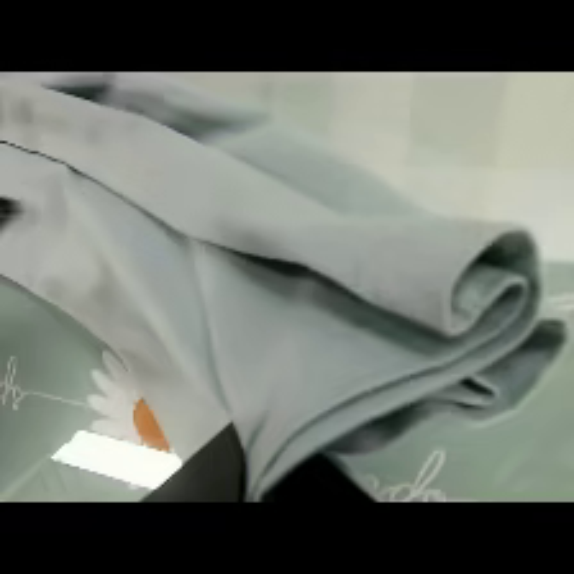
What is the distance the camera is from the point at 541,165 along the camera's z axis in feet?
0.921

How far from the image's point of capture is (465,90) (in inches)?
11.22

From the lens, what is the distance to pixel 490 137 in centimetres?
28.5

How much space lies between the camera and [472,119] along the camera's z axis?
0.287 meters

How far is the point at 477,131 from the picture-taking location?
0.286 m

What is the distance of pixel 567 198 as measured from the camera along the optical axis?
28.0 cm

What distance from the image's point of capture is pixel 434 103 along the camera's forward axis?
11.47 inches
